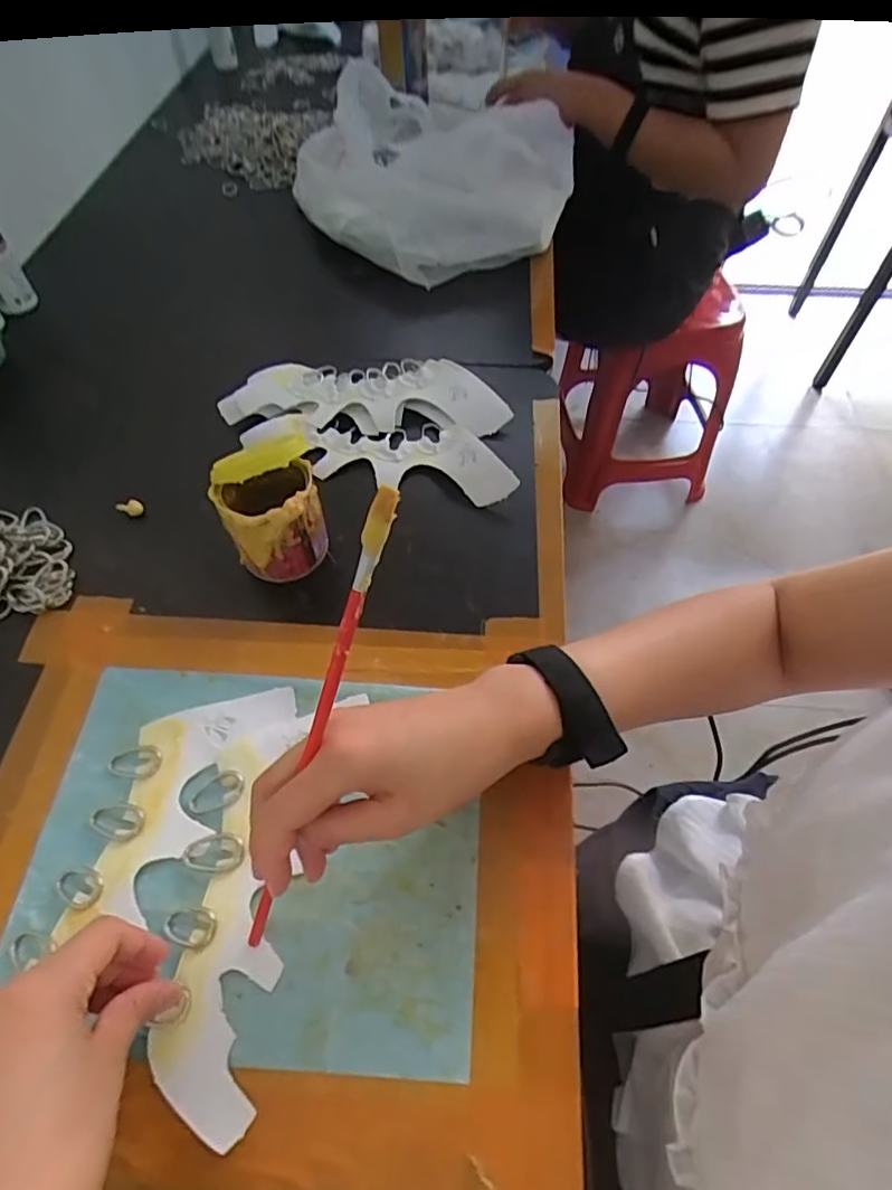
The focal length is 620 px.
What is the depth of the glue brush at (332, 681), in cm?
28.3
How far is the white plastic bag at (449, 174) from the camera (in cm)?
74.5
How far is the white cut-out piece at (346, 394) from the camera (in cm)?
55.9
